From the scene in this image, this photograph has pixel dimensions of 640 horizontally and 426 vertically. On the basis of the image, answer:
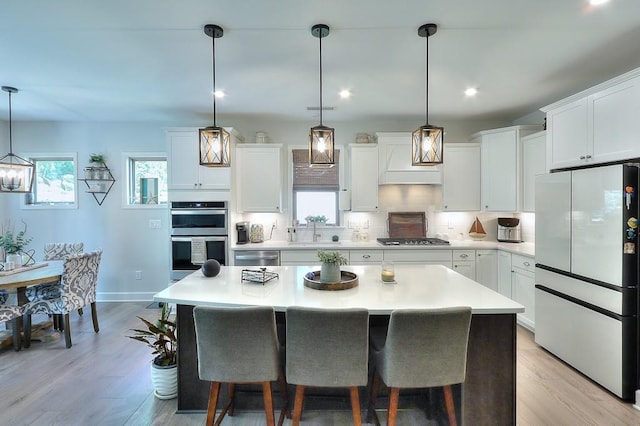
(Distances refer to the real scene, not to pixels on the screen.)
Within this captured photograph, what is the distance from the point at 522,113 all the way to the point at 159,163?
17.8ft

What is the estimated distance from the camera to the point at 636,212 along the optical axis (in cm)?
228

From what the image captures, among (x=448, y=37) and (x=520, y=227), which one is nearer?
(x=448, y=37)

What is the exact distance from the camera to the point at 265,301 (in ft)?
6.24

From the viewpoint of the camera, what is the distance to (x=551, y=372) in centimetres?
276

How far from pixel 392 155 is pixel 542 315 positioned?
2.58 metres

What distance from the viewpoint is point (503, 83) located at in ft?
10.9

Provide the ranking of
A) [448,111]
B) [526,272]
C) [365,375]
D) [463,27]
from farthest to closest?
[448,111]
[526,272]
[463,27]
[365,375]

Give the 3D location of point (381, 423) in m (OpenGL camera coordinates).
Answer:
(0.41, -1.42, -2.12)

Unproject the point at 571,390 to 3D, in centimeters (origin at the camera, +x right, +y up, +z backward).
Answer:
(199, -140, -249)

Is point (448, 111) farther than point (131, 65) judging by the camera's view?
Yes

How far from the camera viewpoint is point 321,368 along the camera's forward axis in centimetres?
165

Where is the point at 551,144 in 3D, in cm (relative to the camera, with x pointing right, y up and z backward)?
(231, 68, -314)

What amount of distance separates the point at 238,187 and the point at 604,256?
13.2 feet

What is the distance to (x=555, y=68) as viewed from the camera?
2980 millimetres

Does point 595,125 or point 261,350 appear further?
point 595,125

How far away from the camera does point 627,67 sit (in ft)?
9.75

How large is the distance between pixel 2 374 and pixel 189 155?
285 centimetres

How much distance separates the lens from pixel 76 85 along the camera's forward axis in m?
3.37

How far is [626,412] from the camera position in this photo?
2.22m

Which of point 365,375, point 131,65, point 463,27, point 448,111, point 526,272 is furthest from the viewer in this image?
point 448,111

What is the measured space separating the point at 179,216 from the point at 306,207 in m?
1.81

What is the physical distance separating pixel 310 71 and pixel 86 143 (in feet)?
12.9
